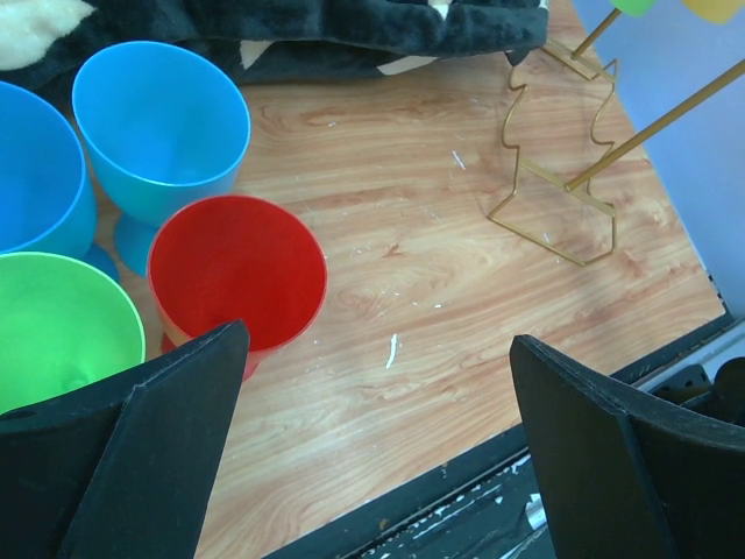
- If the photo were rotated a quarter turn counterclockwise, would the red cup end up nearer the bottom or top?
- bottom
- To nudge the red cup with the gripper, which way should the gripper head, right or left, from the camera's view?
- left
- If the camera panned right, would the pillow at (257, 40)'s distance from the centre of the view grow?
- yes
